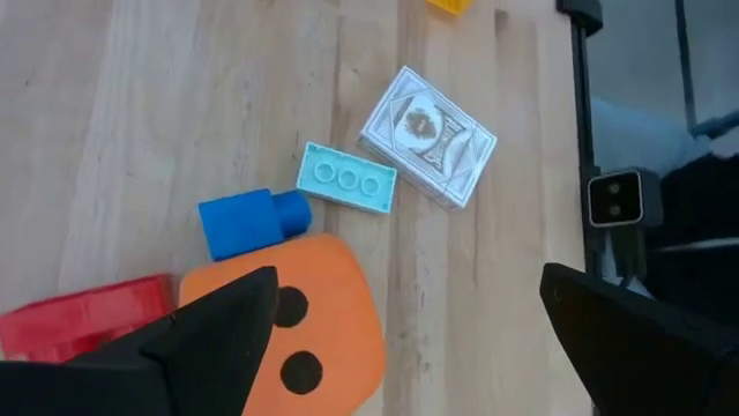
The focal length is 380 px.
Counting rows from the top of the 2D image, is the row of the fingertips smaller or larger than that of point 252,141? larger
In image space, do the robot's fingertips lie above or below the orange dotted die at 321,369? above
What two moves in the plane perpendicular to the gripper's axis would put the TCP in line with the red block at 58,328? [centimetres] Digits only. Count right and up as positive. (-15.1, -5.1)
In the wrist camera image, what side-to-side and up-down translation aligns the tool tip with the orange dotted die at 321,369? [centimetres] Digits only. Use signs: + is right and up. (-3.1, -5.9)
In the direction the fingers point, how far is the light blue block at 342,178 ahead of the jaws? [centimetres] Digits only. 14.5
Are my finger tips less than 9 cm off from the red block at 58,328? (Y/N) N
